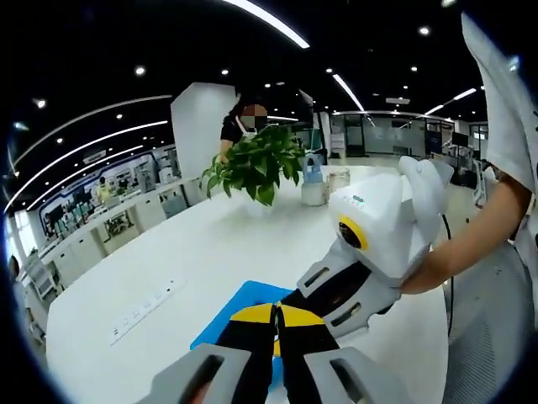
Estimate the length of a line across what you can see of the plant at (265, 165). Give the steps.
Physical span ~ 32.8 cm
Endpoints: (225, 192), (297, 144)
Apparent span = sqrt((297 - 225)**2 + (192 - 144)**2) = 87 px
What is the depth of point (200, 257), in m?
0.486
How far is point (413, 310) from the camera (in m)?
0.214
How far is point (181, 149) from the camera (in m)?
2.796
